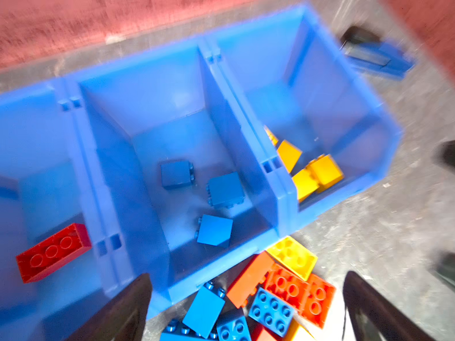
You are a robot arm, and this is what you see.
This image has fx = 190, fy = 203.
To set a cup at the far left of the pair in the image, next to which object should it go, the small blue brick @ (176, 172) or the yellow brick @ (288, 252)?
=> The small blue brick.
If this photo were mirrored horizontally, which would appear on the left, the yellow brick @ (288, 252) or the small blue brick @ (176, 172)?
=> The yellow brick.
